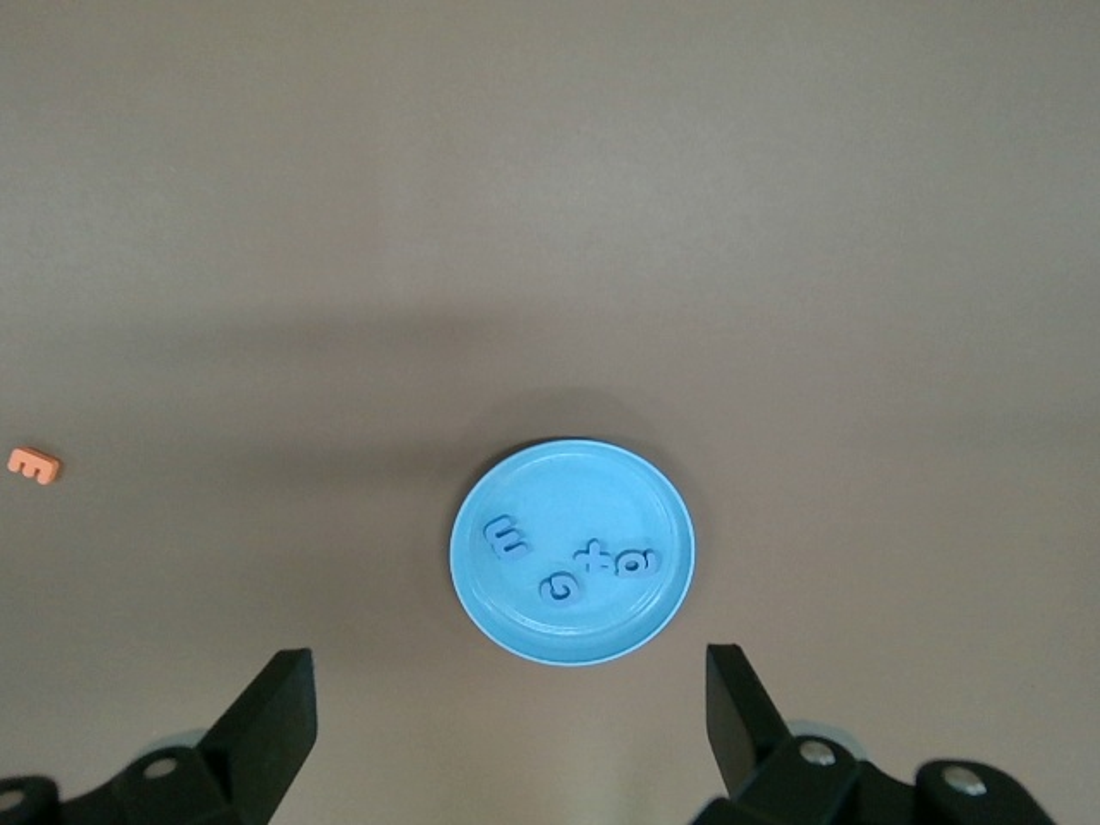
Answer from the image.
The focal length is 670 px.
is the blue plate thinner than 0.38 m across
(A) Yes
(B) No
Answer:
A
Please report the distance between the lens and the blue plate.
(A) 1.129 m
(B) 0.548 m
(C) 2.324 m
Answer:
B
